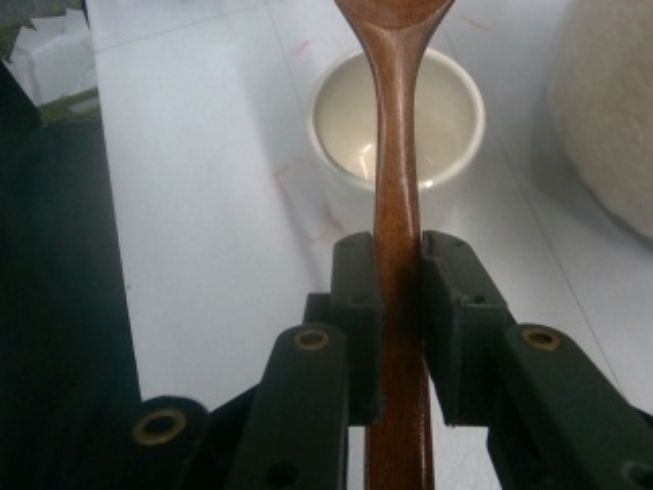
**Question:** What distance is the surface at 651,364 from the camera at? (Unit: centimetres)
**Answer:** about 18.2 centimetres

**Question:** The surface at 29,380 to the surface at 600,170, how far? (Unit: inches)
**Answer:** about 13.7 inches

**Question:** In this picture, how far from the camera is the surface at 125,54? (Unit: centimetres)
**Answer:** about 26.9 centimetres

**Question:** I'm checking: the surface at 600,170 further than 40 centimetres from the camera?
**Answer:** no

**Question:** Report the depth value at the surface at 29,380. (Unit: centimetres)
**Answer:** about 29.8 centimetres

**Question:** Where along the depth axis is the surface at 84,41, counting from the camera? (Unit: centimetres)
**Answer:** about 103.3 centimetres

